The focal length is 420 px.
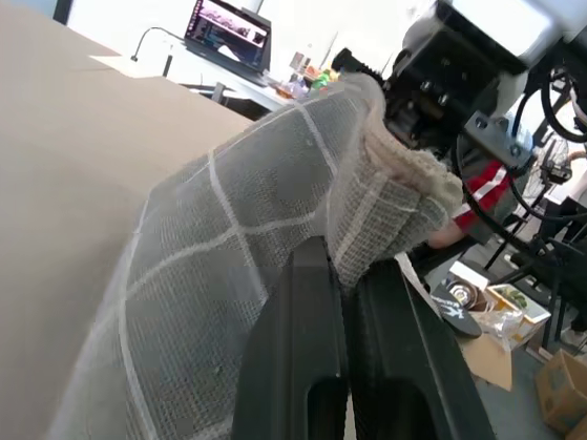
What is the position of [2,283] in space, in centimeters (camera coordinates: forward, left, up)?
(15.6, 11.1, -2.4)

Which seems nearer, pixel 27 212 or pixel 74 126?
pixel 27 212

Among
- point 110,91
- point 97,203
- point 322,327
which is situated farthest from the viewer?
point 110,91

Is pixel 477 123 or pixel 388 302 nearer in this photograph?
pixel 388 302

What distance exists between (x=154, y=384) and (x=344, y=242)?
58 millimetres

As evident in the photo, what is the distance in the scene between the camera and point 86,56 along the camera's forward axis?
52.2cm

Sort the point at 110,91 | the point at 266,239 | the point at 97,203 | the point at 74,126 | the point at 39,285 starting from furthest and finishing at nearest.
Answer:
the point at 110,91 > the point at 74,126 > the point at 97,203 > the point at 39,285 > the point at 266,239

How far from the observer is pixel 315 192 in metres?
0.120

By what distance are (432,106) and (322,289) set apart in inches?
5.78

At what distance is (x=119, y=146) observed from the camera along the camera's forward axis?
1.044 ft

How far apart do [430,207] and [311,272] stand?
23mm

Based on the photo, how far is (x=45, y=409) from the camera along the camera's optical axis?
0.109 metres

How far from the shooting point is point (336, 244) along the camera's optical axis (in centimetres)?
7.4

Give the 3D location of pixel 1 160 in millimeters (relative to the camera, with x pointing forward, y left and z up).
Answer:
(230, 164, 34)

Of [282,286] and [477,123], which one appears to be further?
[477,123]

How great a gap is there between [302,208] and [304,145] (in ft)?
0.088

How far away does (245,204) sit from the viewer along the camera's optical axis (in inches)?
4.99

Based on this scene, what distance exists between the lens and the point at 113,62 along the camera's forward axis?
55.5cm

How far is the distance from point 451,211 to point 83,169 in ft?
0.825

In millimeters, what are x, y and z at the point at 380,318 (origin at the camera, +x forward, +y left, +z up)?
(65, -14, -16)

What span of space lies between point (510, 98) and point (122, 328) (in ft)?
0.611

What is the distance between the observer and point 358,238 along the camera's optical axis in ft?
0.234

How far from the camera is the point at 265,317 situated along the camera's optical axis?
6.7 centimetres
